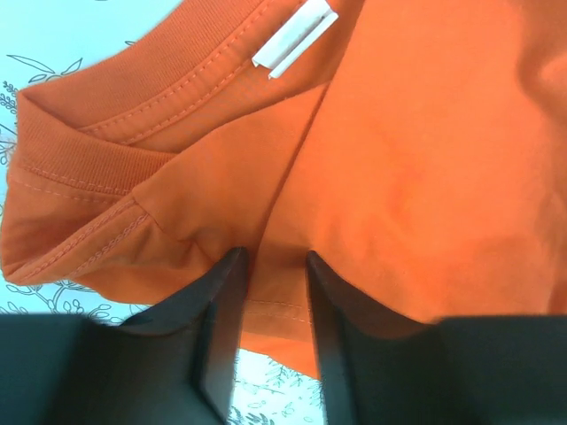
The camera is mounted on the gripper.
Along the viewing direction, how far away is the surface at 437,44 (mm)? The surface at 437,44 sits about 117 millimetres away.
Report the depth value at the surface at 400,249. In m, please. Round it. 0.15 metres, roughly.
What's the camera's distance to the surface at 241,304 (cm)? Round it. It's roughly 15 centimetres from the lens.
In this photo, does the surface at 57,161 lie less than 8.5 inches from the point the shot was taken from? yes
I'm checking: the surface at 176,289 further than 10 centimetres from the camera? yes
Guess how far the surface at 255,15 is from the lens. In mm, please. Approximately 112 millimetres.
